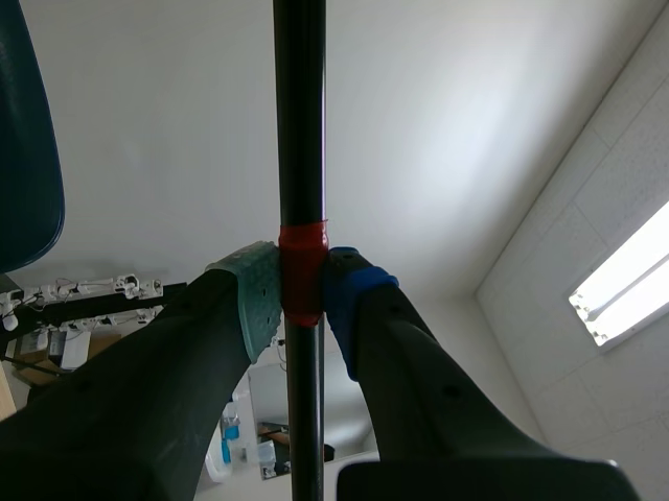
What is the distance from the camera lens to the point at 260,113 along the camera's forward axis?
1338 millimetres

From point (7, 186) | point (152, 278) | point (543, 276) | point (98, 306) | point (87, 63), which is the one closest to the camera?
point (7, 186)

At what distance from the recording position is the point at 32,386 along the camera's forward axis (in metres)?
1.858

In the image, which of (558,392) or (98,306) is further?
(558,392)

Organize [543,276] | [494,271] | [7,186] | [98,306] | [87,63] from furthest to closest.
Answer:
[494,271]
[543,276]
[98,306]
[87,63]
[7,186]

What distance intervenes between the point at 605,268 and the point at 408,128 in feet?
3.532

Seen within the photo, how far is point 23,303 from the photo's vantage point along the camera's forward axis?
1.584m

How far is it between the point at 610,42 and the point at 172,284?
77.21 inches

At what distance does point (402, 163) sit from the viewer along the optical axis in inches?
66.64

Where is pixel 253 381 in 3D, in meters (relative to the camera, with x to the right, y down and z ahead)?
(-0.532, 0.809, 2.474)

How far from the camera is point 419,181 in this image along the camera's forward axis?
180.6 centimetres

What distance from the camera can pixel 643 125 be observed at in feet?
4.956

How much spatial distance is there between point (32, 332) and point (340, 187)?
146.2 centimetres

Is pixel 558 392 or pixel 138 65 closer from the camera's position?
pixel 138 65

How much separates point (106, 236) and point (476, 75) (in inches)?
60.01

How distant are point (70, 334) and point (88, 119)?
108.6 cm

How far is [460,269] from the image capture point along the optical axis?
256.6 centimetres

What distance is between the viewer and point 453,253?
2.375 meters

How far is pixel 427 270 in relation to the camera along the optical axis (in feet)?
8.131

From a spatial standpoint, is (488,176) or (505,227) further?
(505,227)

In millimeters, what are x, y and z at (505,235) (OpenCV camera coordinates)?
(949, -75, 2360)

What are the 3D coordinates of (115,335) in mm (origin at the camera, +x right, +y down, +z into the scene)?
(-1128, 437, 2025)

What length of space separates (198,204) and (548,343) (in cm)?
193.5
